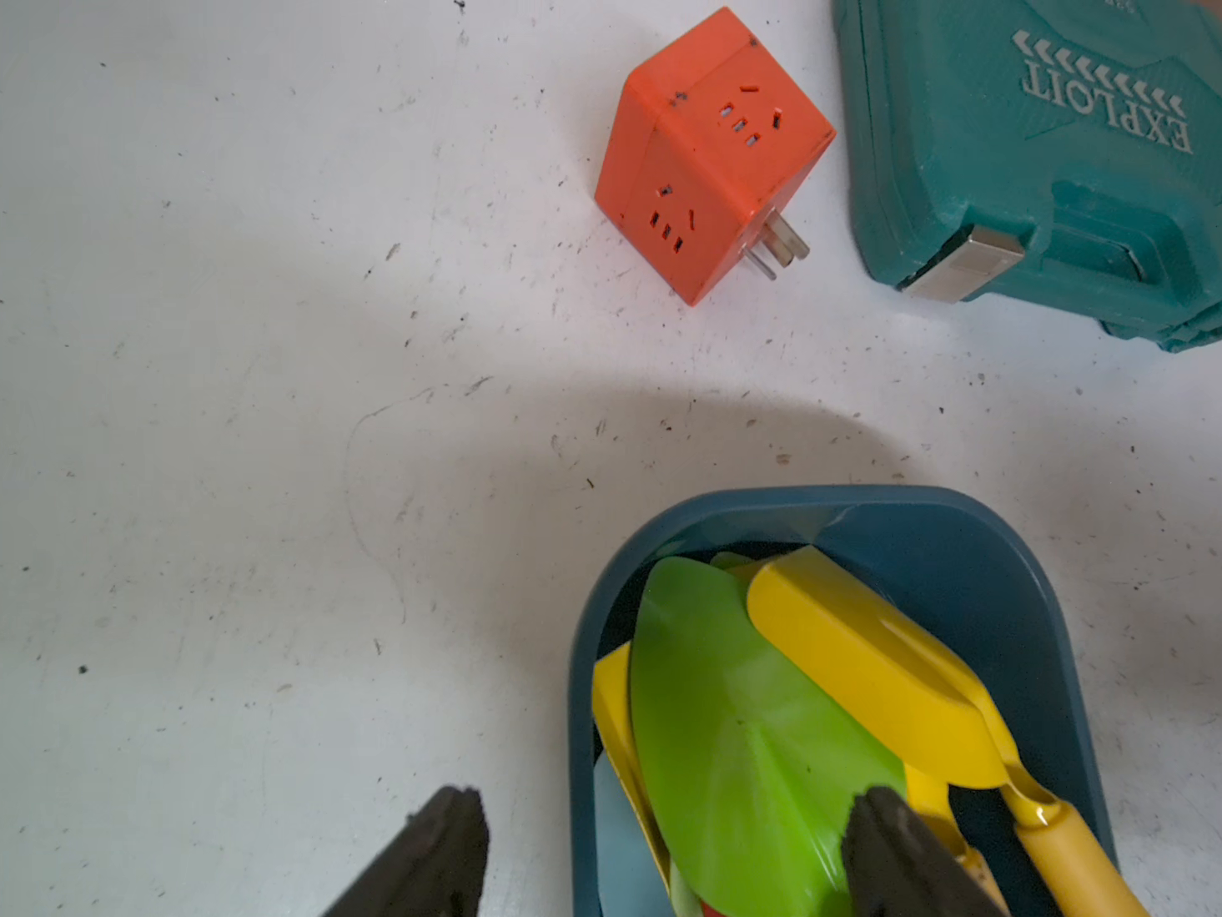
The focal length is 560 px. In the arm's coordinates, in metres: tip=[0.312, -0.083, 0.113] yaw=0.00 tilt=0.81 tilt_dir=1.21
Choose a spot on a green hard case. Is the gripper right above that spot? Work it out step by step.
Green hard case: at (1065, 154)
Spot straight below the gripper: (595, 763)
Error right in the picture ≈ 0.211 m
Error up in the picture ≈ 0.237 m
Picture right, in the arm's axes = (cos(yaw), sin(yaw)) = (cos(0.00), sin(0.00)) = (1.000, 0.000)
Picture up, in the arm's axes = (-sin(yaw), cos(yaw)) = (0.000, 1.000)
Move = error right × picture right + error up × picture up = 0.211 × (1.000, 0.000) + 0.237 × (0.000, 1.000) = (0.211, 0.237) m
Target = tip + move = (0.312, -0.083) + (0.211, 0.237) = (0.523, 0.154) m
Length of the move = √(0.211² + 0.237²) = 0.317 m
Lined up (within 0.02 m)? 0.317 ≥ 0.02, so no
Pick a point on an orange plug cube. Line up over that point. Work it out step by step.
Orange plug cube: at (711, 154)
Spot straight below the gripper: (595, 763)
Error right in the picture ≈ 0.029 m
Error up in the picture ≈ 0.176 m
Picture right, in the arm's axes = (cos(yaw), sin(yaw)) = (cos(0.00), sin(0.00)) = (1.000, 0.000)
Picture up, in the arm's axes = (-sin(yaw), cos(yaw)) = (0.000, 1.000)
Move = error right × picture right + error up × picture up = 0.029 × (1.000, 0.000) + 0.176 × (0.000, 1.000) = (0.029, 0.176) m
Target = tip + move = (0.312, -0.083) + (0.029, 0.176) = (0.341, 0.093) m
Length of the move = √(0.029² + 0.176²) = 0.178 m
Lined up already (within 0.02 m)? 0.178 ≥ 0.02, so no
